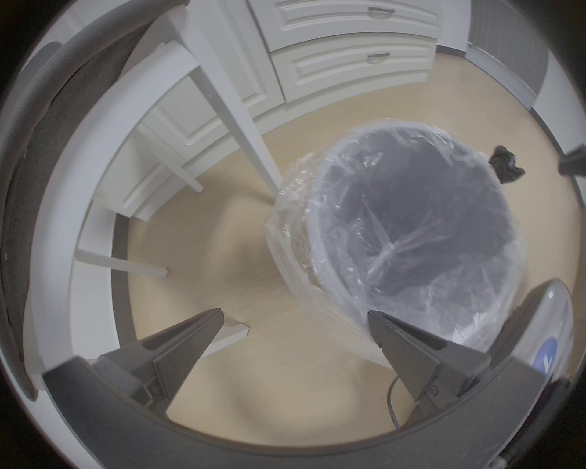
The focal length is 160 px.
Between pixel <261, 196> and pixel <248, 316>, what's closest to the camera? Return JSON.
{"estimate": "pixel <248, 316>"}

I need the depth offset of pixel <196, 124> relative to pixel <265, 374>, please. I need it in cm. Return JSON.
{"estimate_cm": 7}

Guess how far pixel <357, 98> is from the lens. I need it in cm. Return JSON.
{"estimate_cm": 49}

